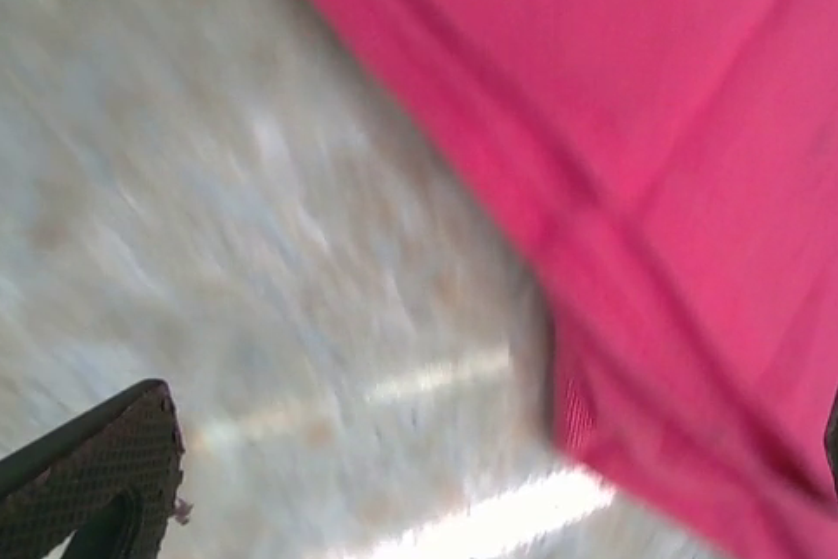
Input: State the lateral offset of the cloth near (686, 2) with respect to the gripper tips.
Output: Right: 64 mm
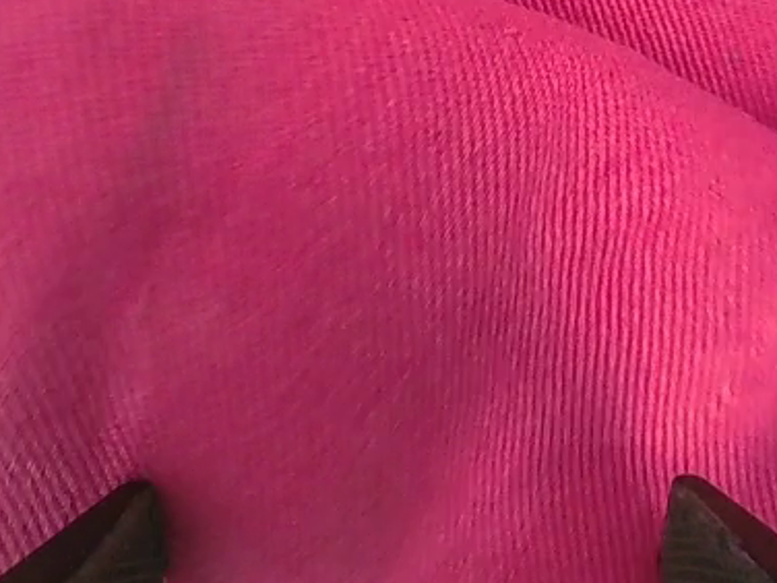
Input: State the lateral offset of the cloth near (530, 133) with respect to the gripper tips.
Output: Right: 14 mm
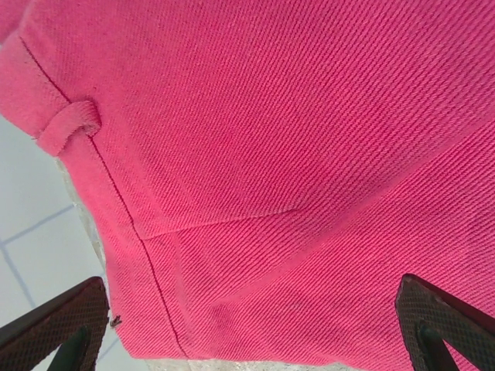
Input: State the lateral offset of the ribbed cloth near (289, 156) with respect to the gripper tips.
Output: Right: 14 mm
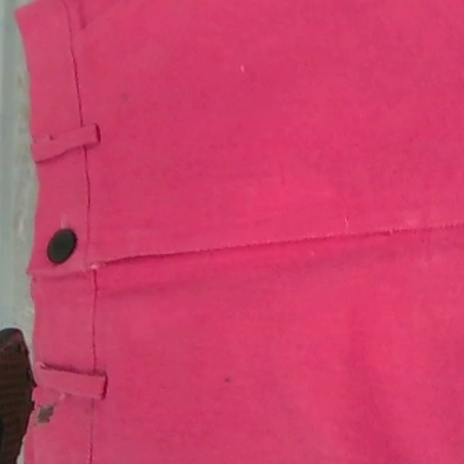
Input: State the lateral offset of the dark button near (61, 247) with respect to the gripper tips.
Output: Left: 134 mm
